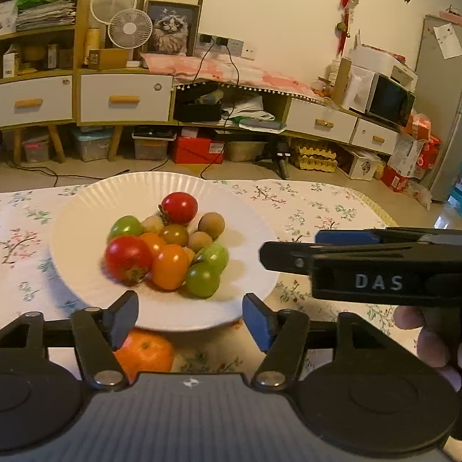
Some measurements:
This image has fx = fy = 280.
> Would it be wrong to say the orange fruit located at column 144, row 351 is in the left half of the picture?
No
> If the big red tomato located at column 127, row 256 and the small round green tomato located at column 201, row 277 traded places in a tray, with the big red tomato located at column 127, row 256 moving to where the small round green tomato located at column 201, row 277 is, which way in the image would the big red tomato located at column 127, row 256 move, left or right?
Right
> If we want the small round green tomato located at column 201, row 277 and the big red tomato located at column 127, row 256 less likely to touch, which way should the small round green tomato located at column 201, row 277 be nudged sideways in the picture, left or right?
Right
